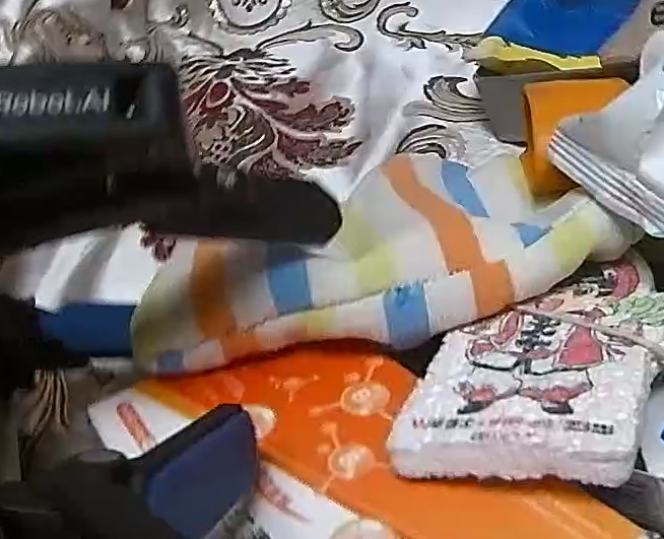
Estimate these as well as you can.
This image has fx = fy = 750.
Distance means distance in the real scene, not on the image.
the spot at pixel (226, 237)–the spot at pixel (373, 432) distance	58 mm
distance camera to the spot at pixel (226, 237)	180 mm
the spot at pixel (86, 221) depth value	161 mm
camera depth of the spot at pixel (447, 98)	385 mm
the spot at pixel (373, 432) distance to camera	177 mm
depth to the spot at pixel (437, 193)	217 mm
